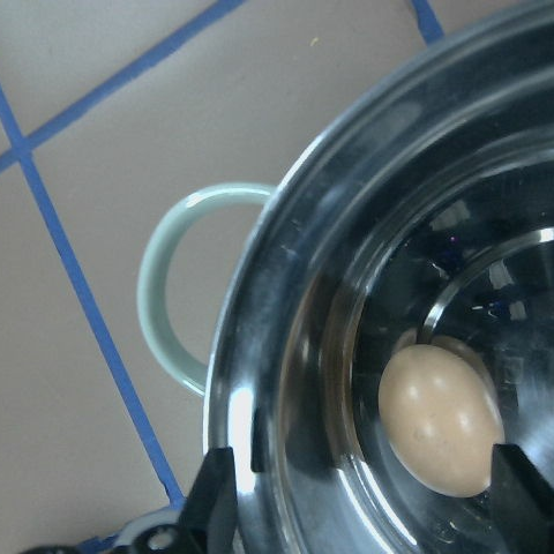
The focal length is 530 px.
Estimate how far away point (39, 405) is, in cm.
34.5
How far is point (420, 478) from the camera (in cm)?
21.5
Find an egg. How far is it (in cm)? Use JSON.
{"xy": [440, 420], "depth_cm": 21.0}
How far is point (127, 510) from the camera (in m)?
0.330
